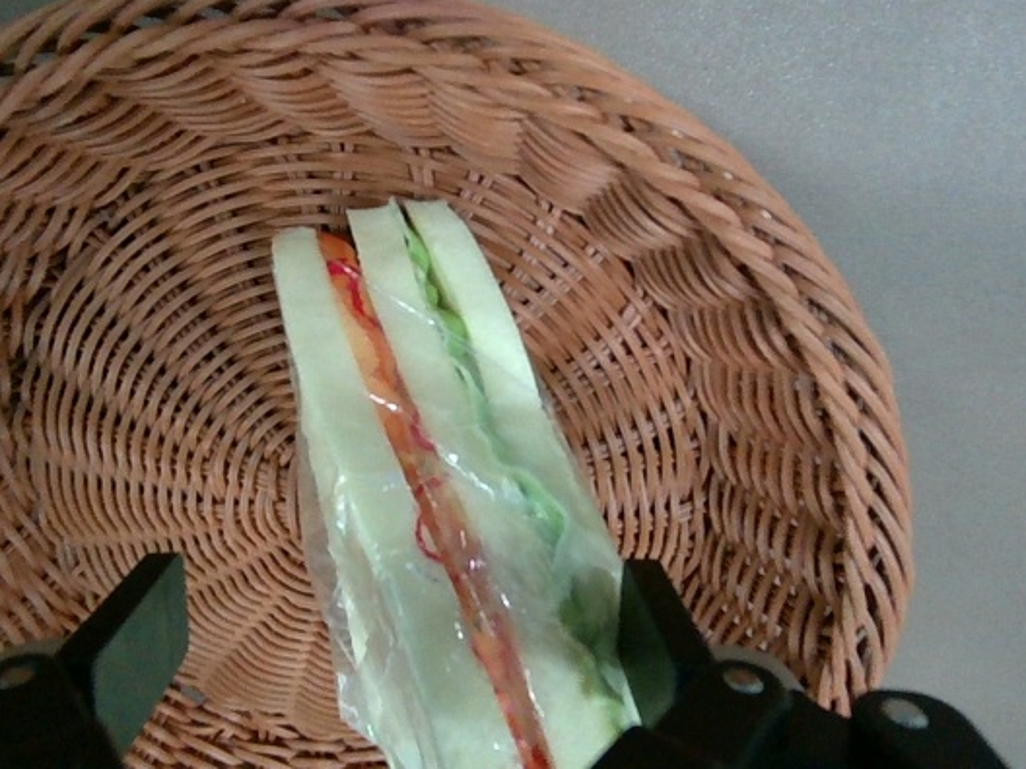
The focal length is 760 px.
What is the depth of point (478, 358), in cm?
16.1
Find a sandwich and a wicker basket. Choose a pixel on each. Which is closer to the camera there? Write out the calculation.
Sandwich: pixel (473, 550), depth ≈ 14.2 cm
Wicker basket: pixel (67, 399), depth ≈ 22.9 cm
Compare the depths: 14.2 < 22.9
Closer to the camera: sandwich
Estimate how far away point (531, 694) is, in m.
0.134
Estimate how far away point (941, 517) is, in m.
0.229
